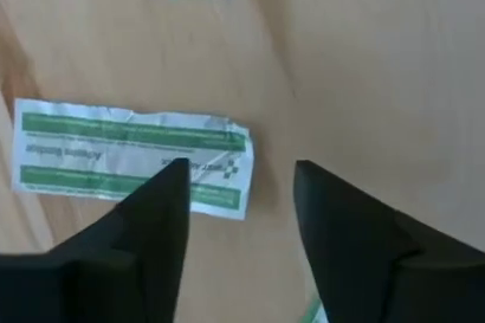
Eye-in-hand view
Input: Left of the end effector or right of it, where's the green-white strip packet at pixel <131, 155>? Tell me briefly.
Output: For the green-white strip packet at pixel <131, 155>, it's left.
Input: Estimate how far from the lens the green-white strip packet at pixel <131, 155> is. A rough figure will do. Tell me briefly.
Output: Close to 6 inches.
